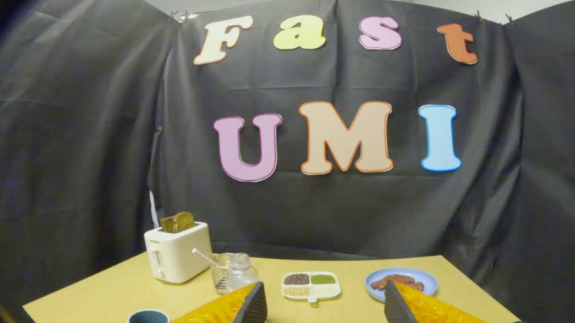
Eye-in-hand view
camera to point (511, 211) distance pls
Close to 694 millimeters.

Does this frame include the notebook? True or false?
false

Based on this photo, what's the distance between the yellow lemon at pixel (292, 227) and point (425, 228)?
This image doesn't seem to have a yellow lemon in it.

How distant is point (527, 205) from point (339, 54)?
Estimated: 1075 millimeters.

